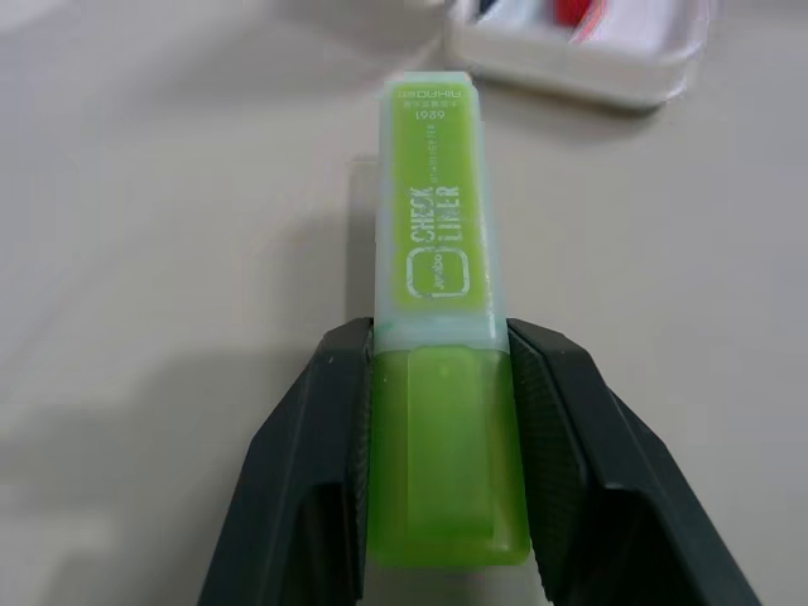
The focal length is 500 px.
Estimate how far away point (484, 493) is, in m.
0.074
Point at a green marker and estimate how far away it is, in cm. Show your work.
Location: (436, 240)
Edges: (375, 319), (505, 319)
Size in pixels = 505 − 375 = 130 px
Real size ≈ 2.4 cm
Distance from the camera = focal length × real size / size in pixels = 500 × 2.4 / 130 = 9.2 cm
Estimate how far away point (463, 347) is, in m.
0.087
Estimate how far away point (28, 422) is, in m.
0.108
